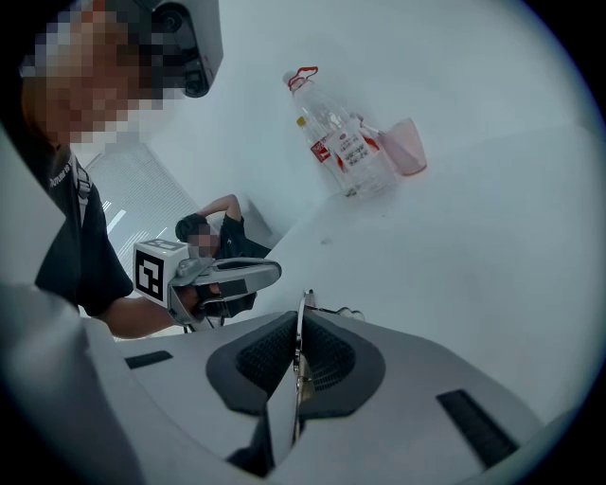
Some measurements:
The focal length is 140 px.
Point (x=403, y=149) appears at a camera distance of 21 centimeters.
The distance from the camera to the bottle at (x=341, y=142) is 22 centimeters.
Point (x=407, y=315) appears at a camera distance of 9 centimeters.
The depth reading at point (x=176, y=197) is 94 centimeters.
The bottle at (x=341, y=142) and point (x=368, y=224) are 16 centimeters apart.
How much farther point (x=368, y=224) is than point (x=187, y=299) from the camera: 9 centimeters.
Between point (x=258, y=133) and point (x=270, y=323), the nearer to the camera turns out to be point (x=270, y=323).
